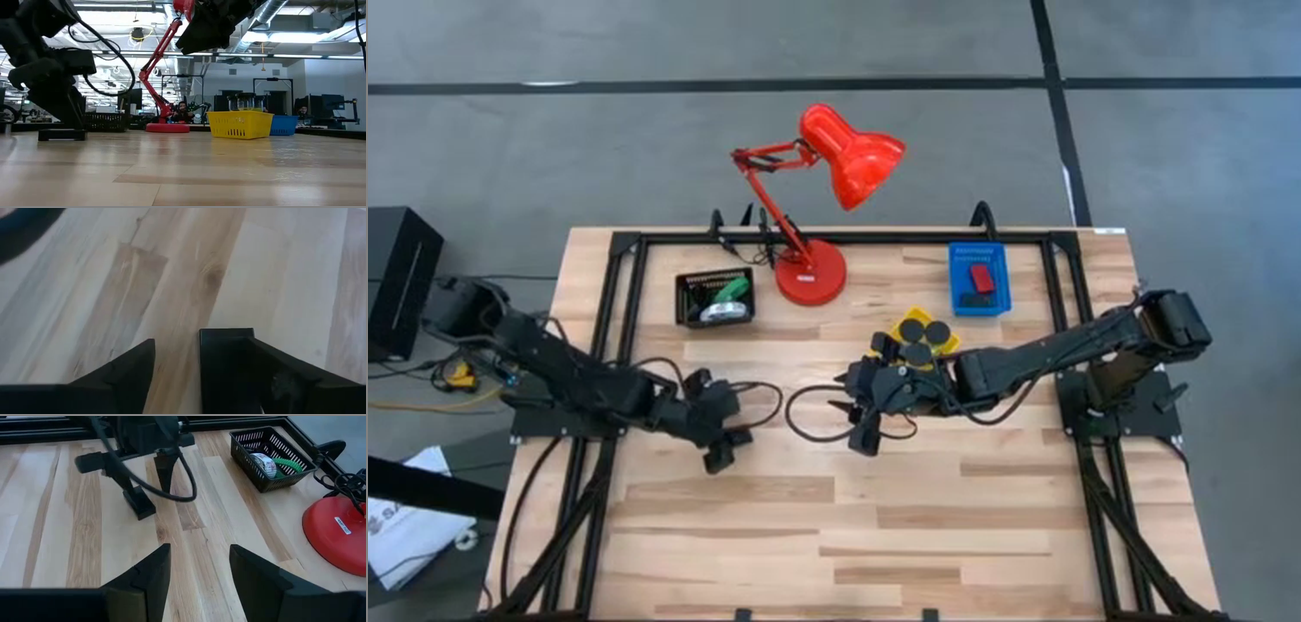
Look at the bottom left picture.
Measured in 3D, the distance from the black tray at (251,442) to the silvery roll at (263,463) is 12 cm.
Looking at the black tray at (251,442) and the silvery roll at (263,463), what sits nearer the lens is the silvery roll.
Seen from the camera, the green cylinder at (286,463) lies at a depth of 37 cm.
